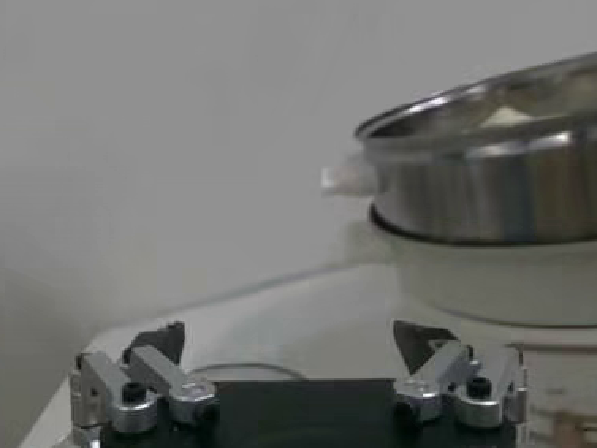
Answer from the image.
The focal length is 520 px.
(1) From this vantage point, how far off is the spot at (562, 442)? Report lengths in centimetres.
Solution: 33.2 centimetres
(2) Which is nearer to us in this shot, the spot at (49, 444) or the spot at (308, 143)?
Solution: The spot at (49, 444)
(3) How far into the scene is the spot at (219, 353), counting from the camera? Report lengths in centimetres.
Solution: 59.8 centimetres
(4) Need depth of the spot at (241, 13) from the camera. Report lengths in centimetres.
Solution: 66.0 centimetres
